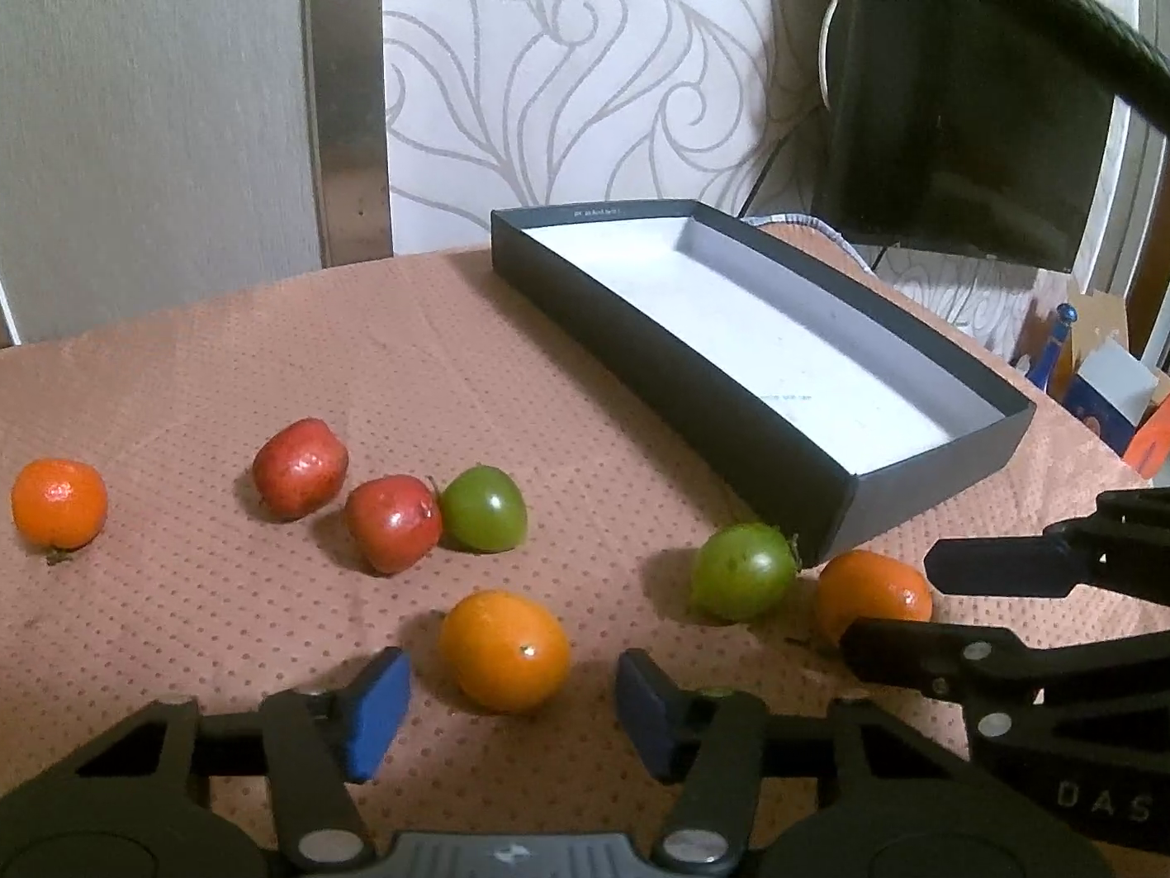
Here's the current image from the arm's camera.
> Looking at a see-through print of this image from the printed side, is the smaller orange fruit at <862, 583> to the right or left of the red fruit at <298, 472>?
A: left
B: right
B
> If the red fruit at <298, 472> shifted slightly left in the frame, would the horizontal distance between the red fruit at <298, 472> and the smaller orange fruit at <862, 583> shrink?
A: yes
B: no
B
